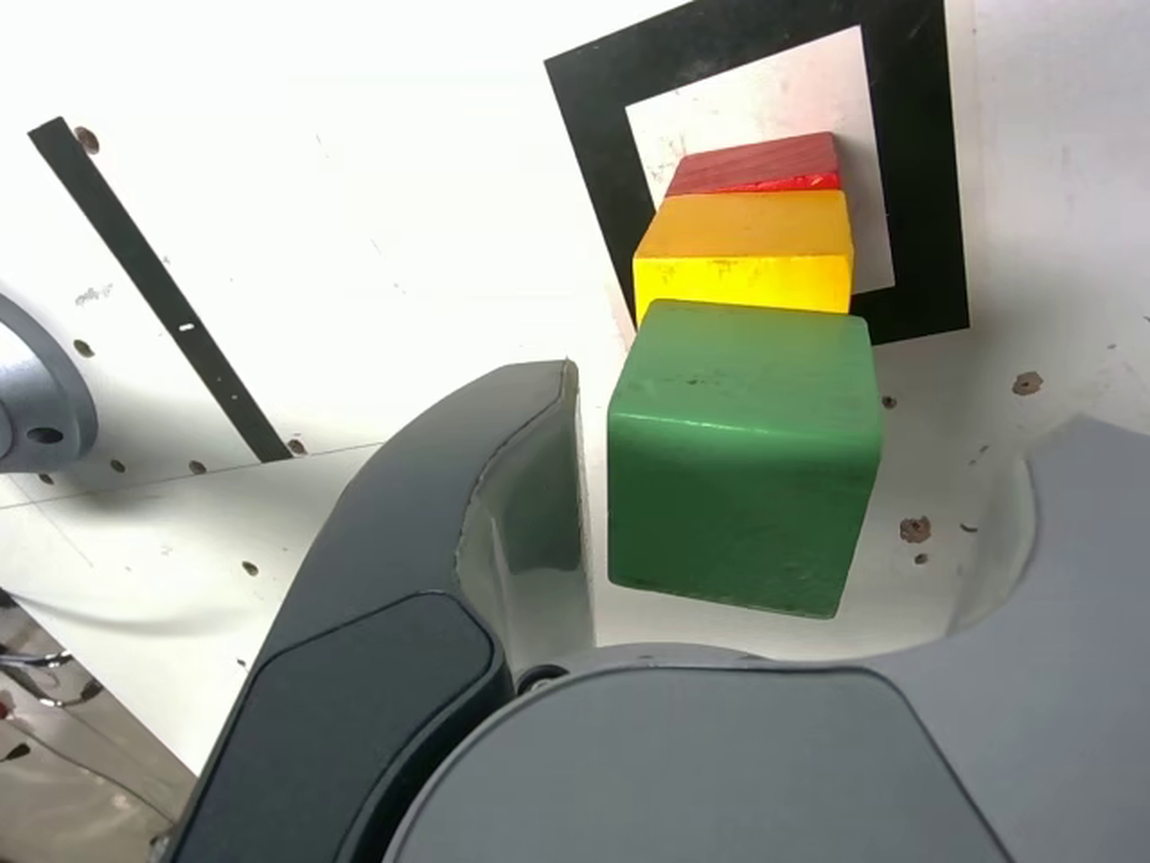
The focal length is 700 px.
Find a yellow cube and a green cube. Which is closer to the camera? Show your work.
Yellow cube: at (777, 250), depth ≈ 12.9 cm
Green cube: at (744, 423), depth ≈ 10.2 cm
Depths: 10.2 < 12.9
Closer: green cube
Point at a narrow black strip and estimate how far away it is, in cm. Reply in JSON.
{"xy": [54, 139], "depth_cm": 24.8}
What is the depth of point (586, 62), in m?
0.190
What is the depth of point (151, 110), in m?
0.232
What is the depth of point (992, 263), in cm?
19.4
